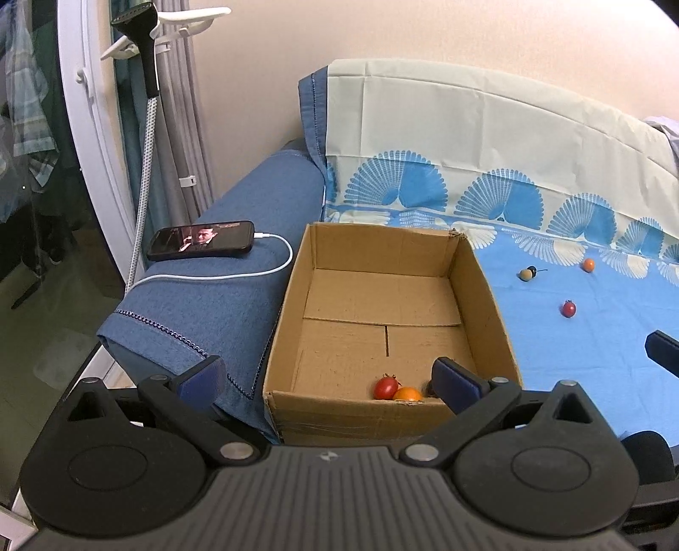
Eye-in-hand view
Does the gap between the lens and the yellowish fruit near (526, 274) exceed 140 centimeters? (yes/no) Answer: No
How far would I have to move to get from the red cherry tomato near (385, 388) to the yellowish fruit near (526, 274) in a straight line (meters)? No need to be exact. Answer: 0.45 meters
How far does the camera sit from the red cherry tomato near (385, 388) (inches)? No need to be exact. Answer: 15 inches
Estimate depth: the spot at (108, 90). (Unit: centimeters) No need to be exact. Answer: 65 centimeters
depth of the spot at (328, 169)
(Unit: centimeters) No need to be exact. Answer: 79 centimeters
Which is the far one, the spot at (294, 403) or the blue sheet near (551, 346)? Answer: The blue sheet near (551, 346)
